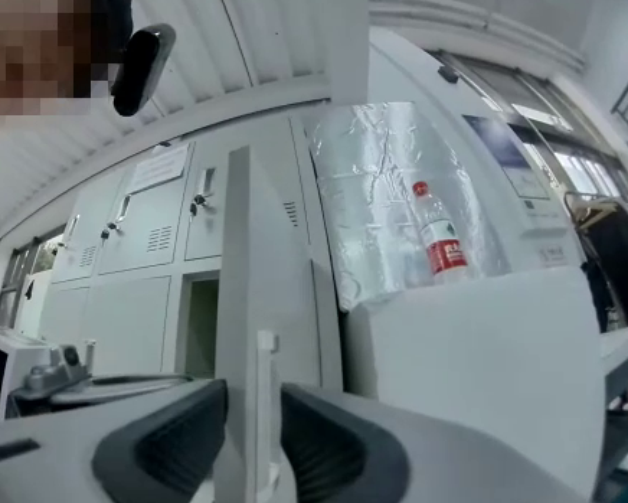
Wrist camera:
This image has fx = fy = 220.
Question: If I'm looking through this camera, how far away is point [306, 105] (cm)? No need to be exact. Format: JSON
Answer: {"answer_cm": 138}

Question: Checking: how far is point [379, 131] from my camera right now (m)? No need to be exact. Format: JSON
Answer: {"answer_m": 0.65}

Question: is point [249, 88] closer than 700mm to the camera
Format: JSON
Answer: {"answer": false}

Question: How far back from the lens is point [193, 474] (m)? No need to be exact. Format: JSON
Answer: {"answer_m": 0.05}

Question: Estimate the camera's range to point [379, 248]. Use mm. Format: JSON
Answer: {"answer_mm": 438}

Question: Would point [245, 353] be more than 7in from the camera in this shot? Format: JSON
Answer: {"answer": false}

